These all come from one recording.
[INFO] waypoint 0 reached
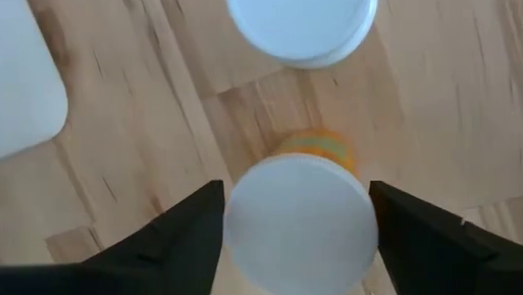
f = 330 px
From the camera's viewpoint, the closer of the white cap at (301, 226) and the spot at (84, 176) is the white cap at (301, 226).
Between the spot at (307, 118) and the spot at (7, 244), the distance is 21.5 cm.
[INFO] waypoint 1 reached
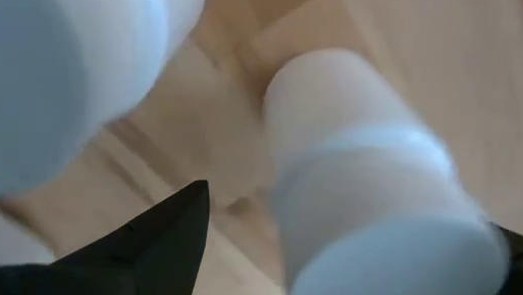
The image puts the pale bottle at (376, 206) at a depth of 5.3 cm.
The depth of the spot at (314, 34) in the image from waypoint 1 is 10.6 cm.
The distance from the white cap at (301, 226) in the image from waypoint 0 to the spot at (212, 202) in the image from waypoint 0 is 2.7 cm.
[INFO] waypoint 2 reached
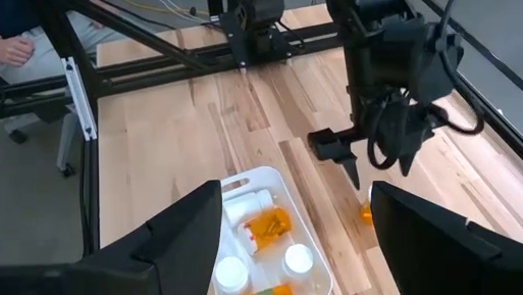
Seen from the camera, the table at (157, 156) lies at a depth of 60.5 cm.
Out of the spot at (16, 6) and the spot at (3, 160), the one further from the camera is the spot at (3, 160).
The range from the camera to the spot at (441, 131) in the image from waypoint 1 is 12.9 cm.
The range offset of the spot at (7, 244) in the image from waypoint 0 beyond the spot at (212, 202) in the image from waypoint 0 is 13.3 cm.
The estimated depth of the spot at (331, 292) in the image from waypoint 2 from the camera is 46.4 cm.
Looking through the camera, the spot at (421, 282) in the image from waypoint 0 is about 7.6 cm away.
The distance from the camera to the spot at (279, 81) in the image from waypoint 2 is 71.7 cm.
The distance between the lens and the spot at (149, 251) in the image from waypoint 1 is 6.5 cm.
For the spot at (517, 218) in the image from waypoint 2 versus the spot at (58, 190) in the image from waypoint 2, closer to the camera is the spot at (517, 218) in the image from waypoint 2.
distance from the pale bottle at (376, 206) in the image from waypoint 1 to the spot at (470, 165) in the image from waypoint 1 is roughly 11.1 cm
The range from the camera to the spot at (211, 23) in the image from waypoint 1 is 10.3 cm.
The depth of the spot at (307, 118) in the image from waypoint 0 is 15.9 cm.
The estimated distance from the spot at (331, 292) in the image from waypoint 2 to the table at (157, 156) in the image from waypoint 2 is 37.0 cm.
